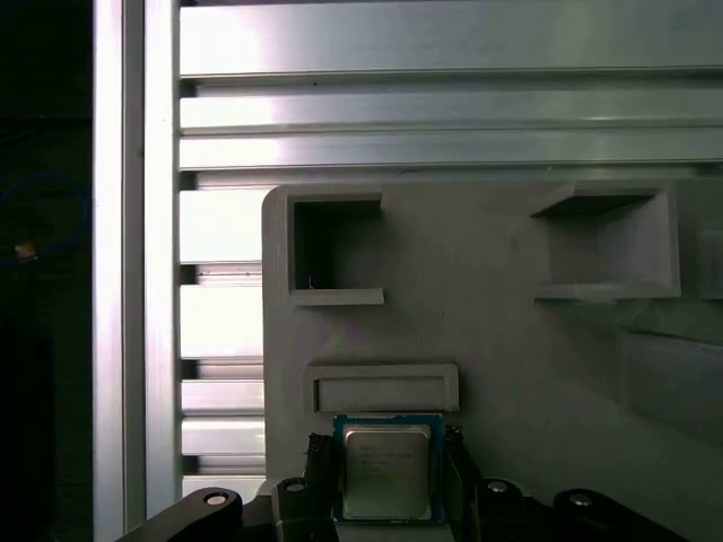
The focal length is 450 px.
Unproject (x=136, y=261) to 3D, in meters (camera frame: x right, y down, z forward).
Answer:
(-0.097, -0.006, 0.190)

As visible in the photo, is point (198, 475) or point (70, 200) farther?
point (70, 200)

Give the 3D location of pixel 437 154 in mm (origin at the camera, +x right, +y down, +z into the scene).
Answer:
(32, -52, 188)

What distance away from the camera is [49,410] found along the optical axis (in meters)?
1.033

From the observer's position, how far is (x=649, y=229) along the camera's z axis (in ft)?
0.480

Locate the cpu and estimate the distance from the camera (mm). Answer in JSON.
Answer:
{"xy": [386, 472], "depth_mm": 146}

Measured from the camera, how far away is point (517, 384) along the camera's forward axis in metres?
0.178

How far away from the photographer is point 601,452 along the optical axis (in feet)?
0.580

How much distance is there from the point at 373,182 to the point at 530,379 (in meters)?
0.102

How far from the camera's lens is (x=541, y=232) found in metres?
0.179

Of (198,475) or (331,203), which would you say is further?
(198,475)

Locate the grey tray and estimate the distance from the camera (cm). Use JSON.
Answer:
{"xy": [497, 340], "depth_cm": 17.8}

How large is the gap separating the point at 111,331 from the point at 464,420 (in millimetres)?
151

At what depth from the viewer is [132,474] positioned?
18.7 cm

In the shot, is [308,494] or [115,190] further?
[115,190]

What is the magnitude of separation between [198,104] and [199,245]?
0.200 ft

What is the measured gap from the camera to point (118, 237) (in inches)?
7.40

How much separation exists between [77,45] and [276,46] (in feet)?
3.875

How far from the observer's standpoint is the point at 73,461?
40.59 inches
